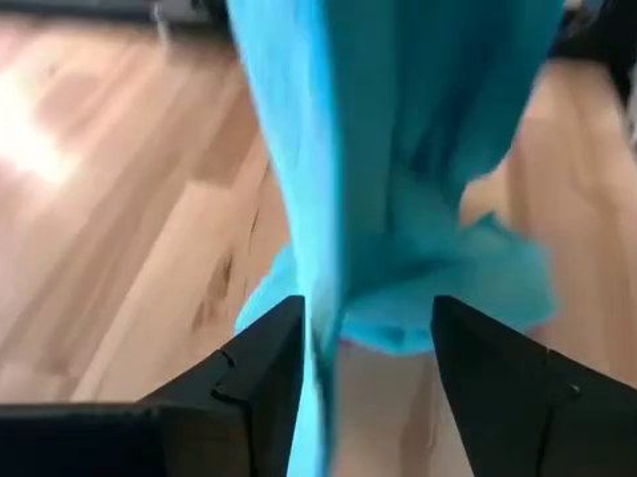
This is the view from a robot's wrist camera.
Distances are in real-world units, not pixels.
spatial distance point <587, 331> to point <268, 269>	18.3 centimeters
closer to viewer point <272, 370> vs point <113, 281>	point <272, 370>
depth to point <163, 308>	24.9 centimeters
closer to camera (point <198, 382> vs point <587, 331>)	point <198, 382>
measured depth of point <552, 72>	38.1 centimeters
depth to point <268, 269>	26.2 centimeters
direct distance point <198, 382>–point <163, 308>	20.0 centimeters
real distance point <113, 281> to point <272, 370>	22.4 centimeters
